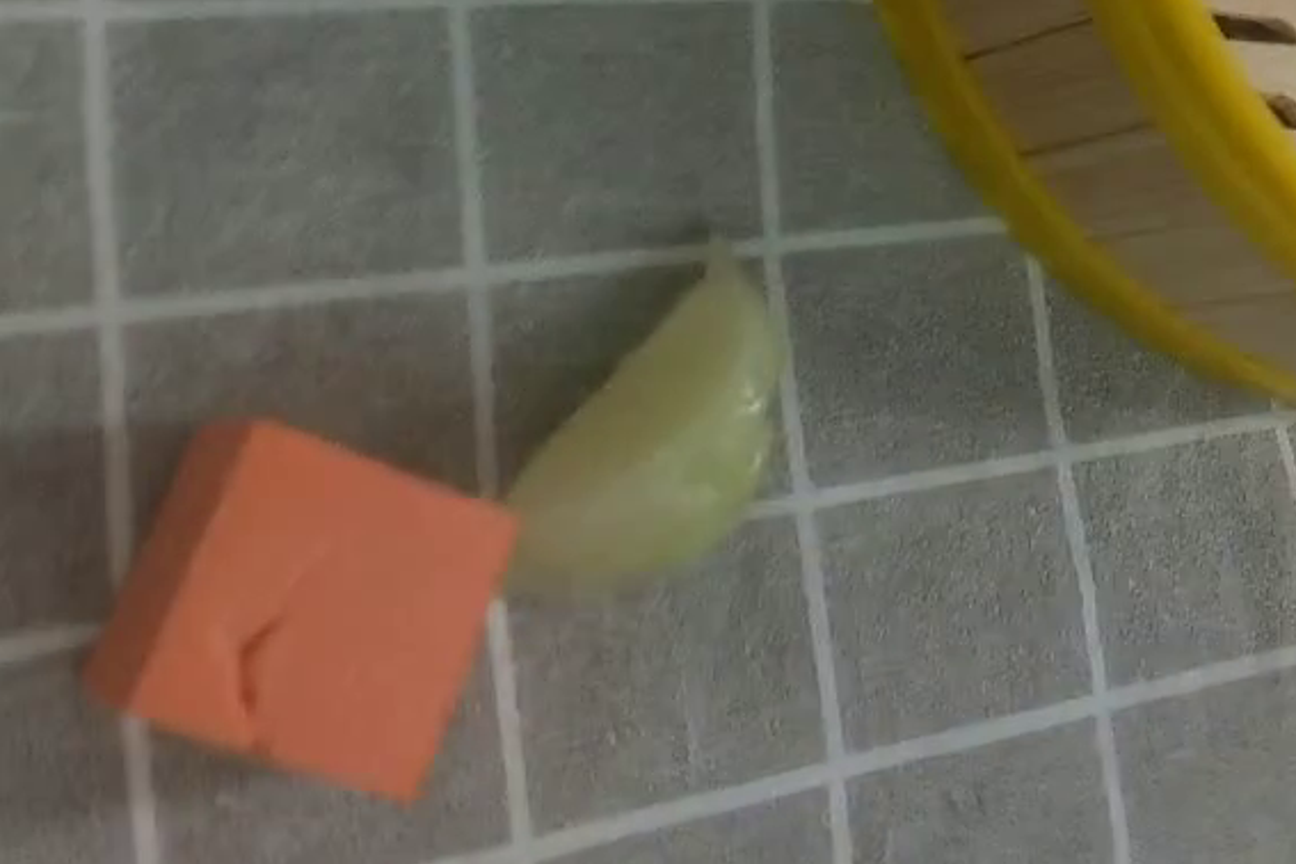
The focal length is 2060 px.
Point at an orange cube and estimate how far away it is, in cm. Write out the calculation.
Pixel: (298, 620)
Edges: (141, 546), (466, 668)
Apparent size = sqrt((466 - 141)^2 + (668 - 546)^2) = 347 px
Actual size: about 4.3 cm
Distance from the camera = focal length * actual size / apparent size = 2060 * 4.3 / 347 = 25.5 cm
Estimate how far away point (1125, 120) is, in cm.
30.2
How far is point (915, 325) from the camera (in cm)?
33.0
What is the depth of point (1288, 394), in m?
0.355
